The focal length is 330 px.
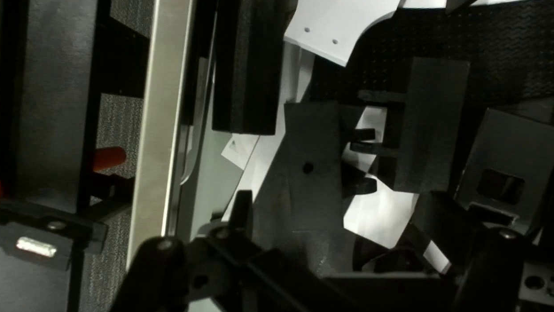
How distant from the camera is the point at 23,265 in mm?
218

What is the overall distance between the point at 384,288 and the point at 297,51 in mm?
167

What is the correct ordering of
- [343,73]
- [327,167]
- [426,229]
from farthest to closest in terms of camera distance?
[343,73] > [327,167] > [426,229]

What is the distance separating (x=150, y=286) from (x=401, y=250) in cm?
18.5

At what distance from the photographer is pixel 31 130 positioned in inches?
7.83

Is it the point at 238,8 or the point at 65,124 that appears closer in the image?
the point at 238,8

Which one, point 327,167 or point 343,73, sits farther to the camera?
point 343,73

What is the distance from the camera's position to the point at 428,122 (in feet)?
0.576

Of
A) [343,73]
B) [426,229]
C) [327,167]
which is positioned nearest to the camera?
[426,229]

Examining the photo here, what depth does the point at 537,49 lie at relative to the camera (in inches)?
8.19

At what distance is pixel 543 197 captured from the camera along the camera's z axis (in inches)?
8.23

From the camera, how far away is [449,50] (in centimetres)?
21.1

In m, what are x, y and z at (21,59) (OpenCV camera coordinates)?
(-0.150, -0.056, 0.192)

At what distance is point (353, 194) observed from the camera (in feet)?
0.680

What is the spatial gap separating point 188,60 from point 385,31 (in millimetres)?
131

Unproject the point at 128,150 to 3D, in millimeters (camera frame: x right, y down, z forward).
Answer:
(-432, -17, 947)

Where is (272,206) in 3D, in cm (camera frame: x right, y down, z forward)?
(-0.3, 3.6, 22.9)

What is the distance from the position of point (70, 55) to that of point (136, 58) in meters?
0.227

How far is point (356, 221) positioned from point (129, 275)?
0.545 ft

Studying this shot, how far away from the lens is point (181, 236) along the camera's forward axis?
0.239m

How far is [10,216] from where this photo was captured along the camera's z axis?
0.172 metres

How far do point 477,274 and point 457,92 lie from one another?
113mm
